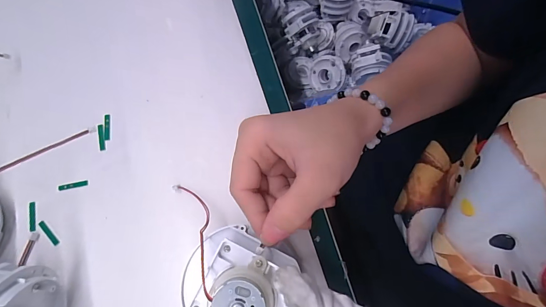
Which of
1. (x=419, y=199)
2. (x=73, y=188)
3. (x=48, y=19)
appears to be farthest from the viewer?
(x=419, y=199)

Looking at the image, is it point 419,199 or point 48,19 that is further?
point 419,199

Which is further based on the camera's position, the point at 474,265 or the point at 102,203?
the point at 474,265

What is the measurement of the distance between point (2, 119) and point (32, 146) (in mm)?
39

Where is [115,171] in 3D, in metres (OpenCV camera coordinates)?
(-0.123, 0.014, 0.235)

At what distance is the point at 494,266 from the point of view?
26.2 centimetres

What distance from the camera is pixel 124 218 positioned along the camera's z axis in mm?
228

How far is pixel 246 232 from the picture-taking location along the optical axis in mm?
185

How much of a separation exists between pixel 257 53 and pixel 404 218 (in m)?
0.225

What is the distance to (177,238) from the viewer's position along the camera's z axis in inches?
8.98

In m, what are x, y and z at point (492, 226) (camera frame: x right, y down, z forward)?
(0.169, 0.056, 0.247)

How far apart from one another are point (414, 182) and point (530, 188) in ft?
0.381

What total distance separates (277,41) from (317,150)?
0.488 m

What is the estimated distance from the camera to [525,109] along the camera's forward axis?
206 mm

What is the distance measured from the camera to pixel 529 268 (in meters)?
0.232

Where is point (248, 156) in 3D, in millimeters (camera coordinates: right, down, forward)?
(-14, 2, 173)

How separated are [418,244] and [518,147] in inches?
5.38

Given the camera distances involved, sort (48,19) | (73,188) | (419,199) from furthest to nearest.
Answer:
(419,199) → (48,19) → (73,188)

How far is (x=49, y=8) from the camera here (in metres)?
0.256

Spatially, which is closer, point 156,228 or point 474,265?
point 156,228

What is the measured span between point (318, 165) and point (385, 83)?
0.120 m

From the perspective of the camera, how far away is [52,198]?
22.4cm

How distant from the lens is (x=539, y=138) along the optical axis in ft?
0.660
